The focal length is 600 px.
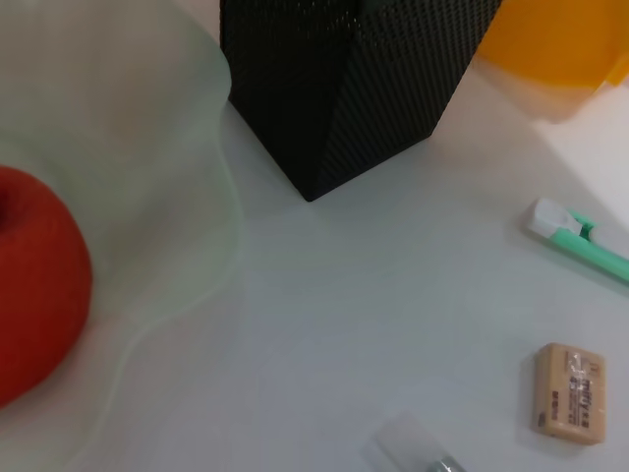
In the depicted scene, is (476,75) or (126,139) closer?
(126,139)

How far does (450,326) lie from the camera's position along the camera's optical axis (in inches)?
9.39

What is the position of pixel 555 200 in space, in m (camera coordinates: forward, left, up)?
(0.274, -0.113, 0.018)

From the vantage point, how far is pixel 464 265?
9.93 inches

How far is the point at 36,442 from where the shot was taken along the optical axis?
192 millimetres

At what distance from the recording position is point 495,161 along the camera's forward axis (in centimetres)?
27.9

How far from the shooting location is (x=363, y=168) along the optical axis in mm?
258

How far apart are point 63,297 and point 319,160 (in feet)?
0.333

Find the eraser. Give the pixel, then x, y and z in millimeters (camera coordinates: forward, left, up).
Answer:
[573,391], at (220, -96, -56)

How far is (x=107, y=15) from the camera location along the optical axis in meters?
0.226

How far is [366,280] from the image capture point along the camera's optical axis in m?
0.243

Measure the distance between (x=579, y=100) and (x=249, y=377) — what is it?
0.706 ft

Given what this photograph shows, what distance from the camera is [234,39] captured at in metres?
0.230

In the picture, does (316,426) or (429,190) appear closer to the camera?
(316,426)

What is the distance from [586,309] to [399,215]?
0.281 feet

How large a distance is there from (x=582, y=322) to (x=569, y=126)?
0.102 m

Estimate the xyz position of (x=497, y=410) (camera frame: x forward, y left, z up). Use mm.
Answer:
(226, -71, -64)

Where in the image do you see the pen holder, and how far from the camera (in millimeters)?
(344, 80), 185 millimeters

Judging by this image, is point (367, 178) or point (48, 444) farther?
point (367, 178)
